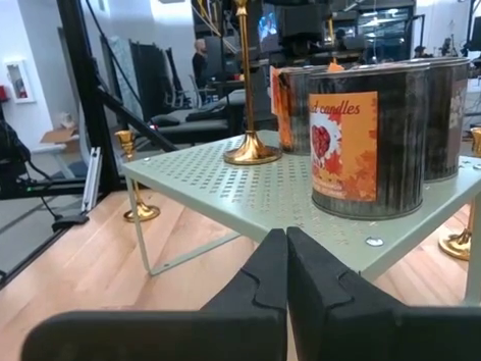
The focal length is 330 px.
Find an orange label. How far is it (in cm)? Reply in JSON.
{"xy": [341, 112], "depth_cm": 19.2}
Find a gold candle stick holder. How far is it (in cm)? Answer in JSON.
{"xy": [455, 245], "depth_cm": 43.7}
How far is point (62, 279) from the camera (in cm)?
44.2
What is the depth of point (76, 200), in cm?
74.9
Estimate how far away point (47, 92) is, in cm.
403.3
